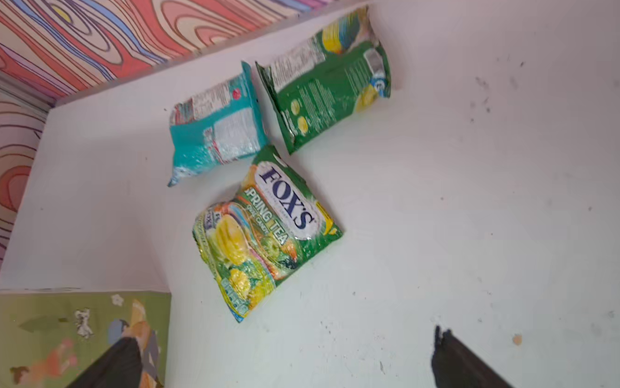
far object the surface at x=22, y=213 vs the surface at x=229, y=178 - the surface at x=22, y=213
viewer distance to the surface at x=142, y=183 - 47.6cm
lens-to-surface at x=115, y=144 distance - 52.9cm
